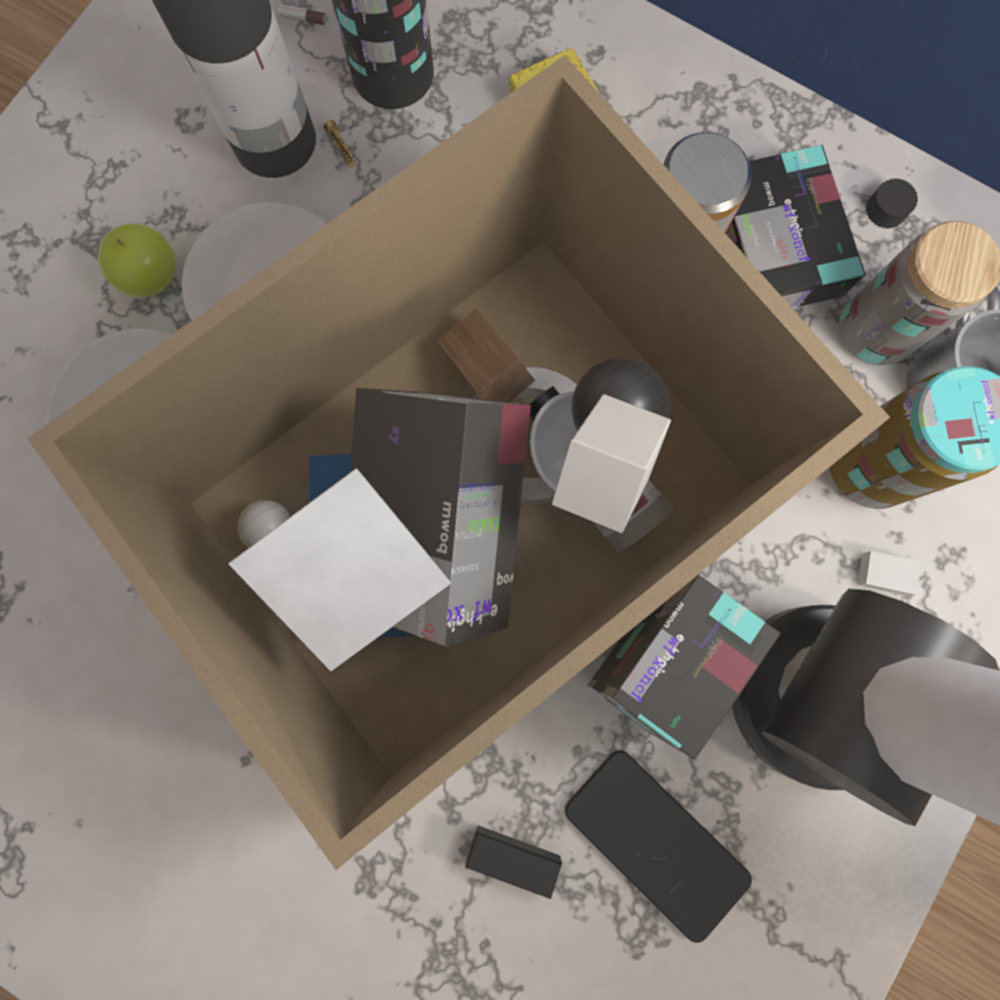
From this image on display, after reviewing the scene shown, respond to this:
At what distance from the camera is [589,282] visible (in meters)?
0.706

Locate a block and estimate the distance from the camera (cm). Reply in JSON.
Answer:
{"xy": [514, 862], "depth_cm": 62.4}

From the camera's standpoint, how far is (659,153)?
0.752 meters

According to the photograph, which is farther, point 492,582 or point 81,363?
point 81,363

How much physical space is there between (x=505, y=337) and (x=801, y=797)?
44.7cm

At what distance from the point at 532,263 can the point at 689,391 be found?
18.1cm

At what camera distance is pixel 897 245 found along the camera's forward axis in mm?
737

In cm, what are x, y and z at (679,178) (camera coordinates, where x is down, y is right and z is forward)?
(-23.8, 13.3, 61.5)

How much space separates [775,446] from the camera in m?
0.610

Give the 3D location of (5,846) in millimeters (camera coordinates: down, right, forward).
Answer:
(271, -387, 650)

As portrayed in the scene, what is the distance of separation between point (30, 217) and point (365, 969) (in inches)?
27.36

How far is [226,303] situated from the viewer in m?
0.494

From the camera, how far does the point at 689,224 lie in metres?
0.508

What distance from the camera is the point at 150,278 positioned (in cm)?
68.8

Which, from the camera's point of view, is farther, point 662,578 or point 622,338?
point 622,338

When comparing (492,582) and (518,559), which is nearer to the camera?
(492,582)

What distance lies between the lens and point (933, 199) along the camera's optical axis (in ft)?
2.444

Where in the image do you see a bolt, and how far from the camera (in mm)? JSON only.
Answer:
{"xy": [339, 142], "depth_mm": 743}

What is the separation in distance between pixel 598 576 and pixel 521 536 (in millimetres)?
71
